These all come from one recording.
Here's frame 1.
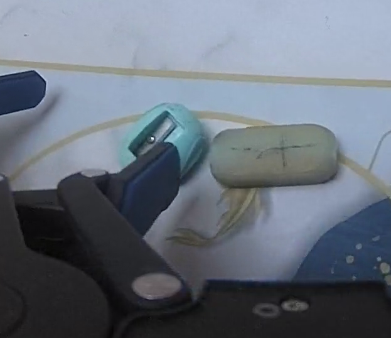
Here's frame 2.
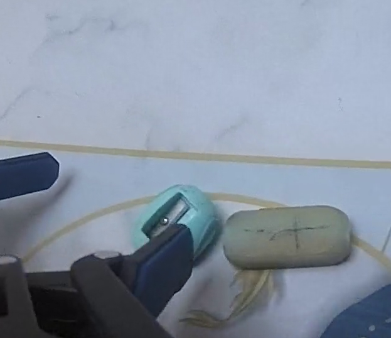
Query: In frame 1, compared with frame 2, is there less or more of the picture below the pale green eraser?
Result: More
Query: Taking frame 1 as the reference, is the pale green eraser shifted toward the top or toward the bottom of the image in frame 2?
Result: Toward the bottom
